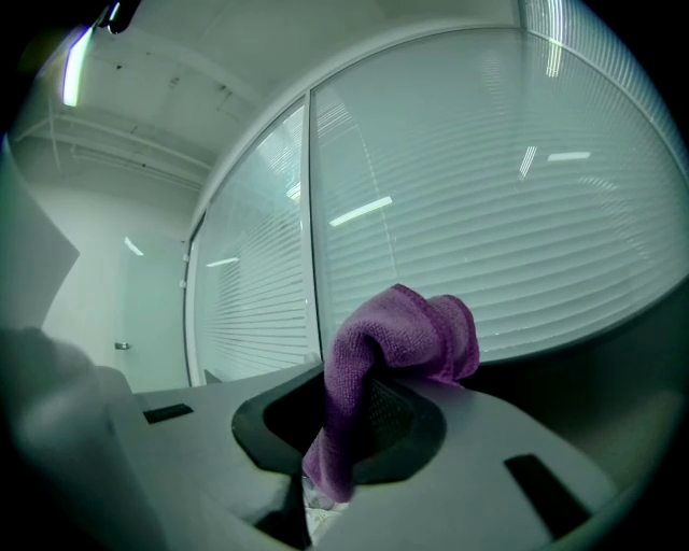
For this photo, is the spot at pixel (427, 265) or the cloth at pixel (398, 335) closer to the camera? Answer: the cloth at pixel (398, 335)
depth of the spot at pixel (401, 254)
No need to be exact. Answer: approx. 10 inches
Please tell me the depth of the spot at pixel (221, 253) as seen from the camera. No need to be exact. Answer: approx. 28 inches
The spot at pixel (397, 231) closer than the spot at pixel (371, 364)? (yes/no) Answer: no
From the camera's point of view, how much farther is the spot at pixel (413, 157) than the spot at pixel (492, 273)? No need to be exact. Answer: approx. 3 inches
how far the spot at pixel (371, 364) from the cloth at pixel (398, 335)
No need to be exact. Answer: approx. 1 inch
